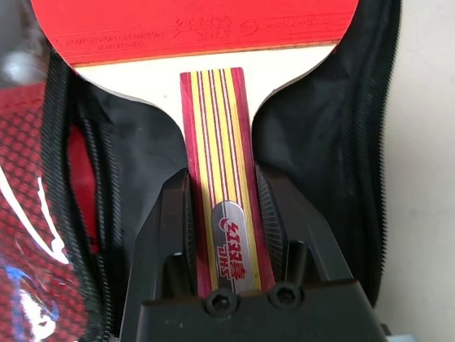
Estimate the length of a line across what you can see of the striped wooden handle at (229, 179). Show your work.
Real span ≈ 2.4 cm
Edges: (195, 185), (254, 176)
Span in the image = √((254 − 195)² + (185 − 176)²) = 60 px
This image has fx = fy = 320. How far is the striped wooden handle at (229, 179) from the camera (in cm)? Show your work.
Depth = focal length × real span / span in the image = 320 × 2.4 / 60 = 12.8 cm
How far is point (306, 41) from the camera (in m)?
0.136
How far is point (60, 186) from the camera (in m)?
0.138
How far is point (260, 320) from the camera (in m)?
0.061
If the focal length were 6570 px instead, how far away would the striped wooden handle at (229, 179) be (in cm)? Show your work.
Depth = focal length × real span / span in the image = 6570 × 2.4 / 60 = 262.8 cm
